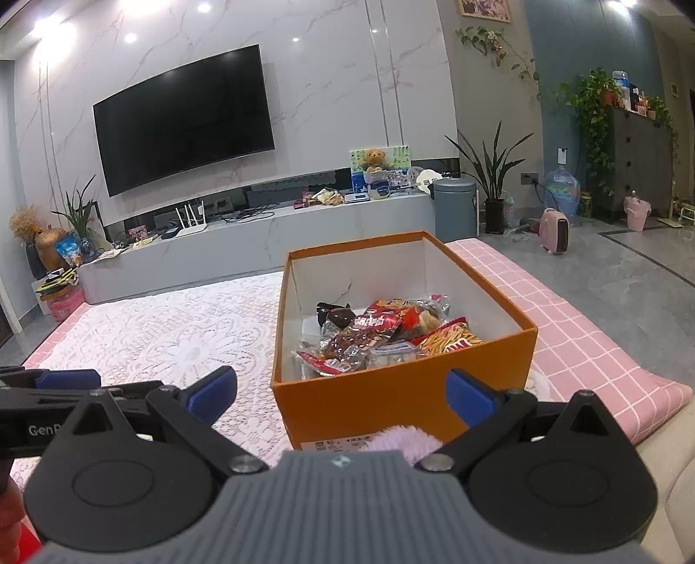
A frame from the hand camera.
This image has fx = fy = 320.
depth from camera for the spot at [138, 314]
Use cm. 63 centimeters
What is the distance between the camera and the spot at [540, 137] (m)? 1.85 meters
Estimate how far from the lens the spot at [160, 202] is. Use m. 1.86 meters
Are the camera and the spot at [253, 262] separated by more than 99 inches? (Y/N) N
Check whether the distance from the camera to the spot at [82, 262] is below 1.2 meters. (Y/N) N
